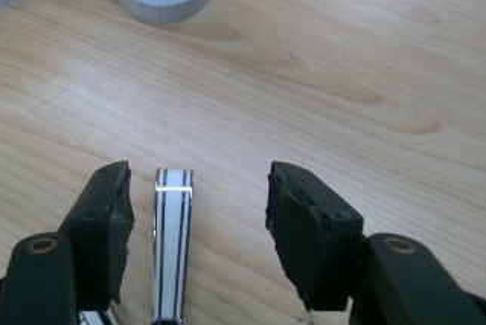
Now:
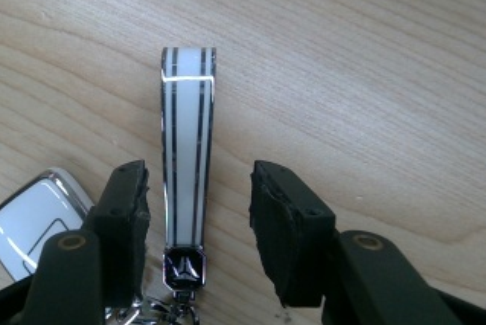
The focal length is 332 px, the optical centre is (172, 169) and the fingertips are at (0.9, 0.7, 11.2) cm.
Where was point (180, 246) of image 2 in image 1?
[164, 319]
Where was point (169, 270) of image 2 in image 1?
out of view
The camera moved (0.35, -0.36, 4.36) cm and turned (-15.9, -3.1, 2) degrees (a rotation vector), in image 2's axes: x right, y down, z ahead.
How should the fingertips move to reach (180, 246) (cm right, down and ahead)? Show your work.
Same point in image 1: (164, 319)
Lens distortion: small
Without the rotation = (164, 319) rotated by (15.9, 3.1, -2) degrees = (185, 218)
Shift in y = 218 - 246 = -28 px
Pixels from centre = 218 - 169 = 49 px
Depth = (focal length * move down - pixels from centre * move ahead) / shift = (332 * (-0.36) - 49 * 4.36) / (-28) = (-119.52 - 213.64) / (-28) = -333.16 / (-28) = 11.9 cm
Right of the camera = (x - centre x) * depth / focal length = (180 - 172) * 11.9 / 332 = 0.3 cm
Down from the camera = (y - centre y) * depth / focal length = (246 - 169) * 11.9 / 332 = 2.8 cm
From the fingertips = (right, down, depth) - fingertips = (0.3, 2.8, 11.9) - (0.9, 0.7, 11.2) = (-0.6, 2.1, 0.7) cm
Between the fingers? no
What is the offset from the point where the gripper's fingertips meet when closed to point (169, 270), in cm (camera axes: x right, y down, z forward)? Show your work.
Same point in image 1: out of view, so can't triangulate
Estimated depth ~ 12.7 cm
Right of the camera = (x - centre x) * depth / focal length = (169 - 172) * 12.7 / 332 = -0.1 cm
Down from the camera = (y - centre y) * depth / focal length = (270 - 169) * 12.7 / 332 = 3.9 cm
From the fingertips = (right, down, depth) - fingertips = (-0.1, 3.9, 12.7) - (0.9, 0.7, 11.2) = (-1.0, 3.2, 1.5) cm
Between the fingers? no
